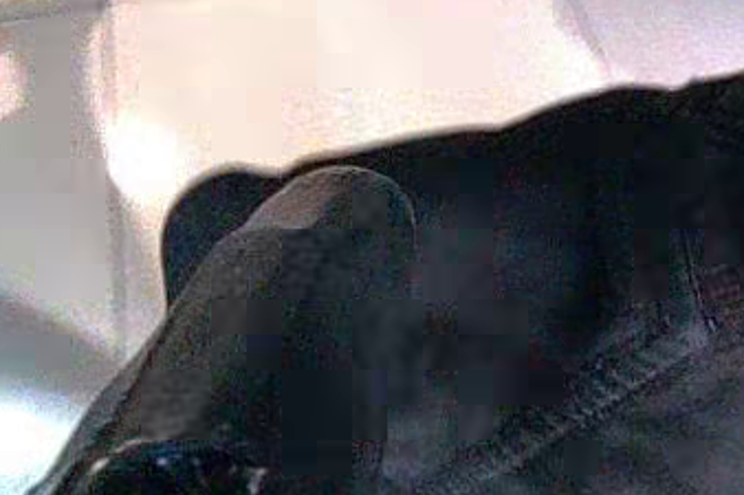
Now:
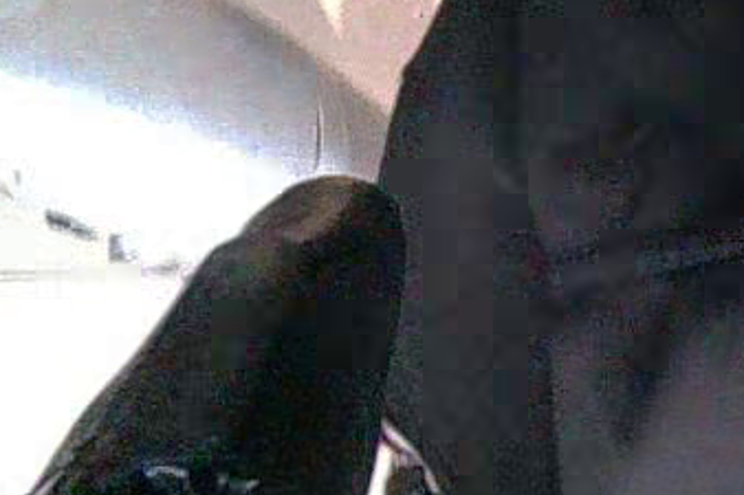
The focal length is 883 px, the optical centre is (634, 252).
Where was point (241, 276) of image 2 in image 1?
on the gripper
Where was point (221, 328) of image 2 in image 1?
on the gripper
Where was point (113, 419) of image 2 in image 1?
on the gripper
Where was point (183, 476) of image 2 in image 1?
on the gripper
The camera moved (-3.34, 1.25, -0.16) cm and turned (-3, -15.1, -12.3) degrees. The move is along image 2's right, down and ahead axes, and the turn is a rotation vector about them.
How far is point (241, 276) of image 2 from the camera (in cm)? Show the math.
Match in image 1: it moves with the camera, so can't triangulate
Depth ≈ 7.4 cm
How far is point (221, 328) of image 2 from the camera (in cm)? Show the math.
Match in image 1: it moves with the camera, so can't triangulate
Depth ≈ 6.8 cm
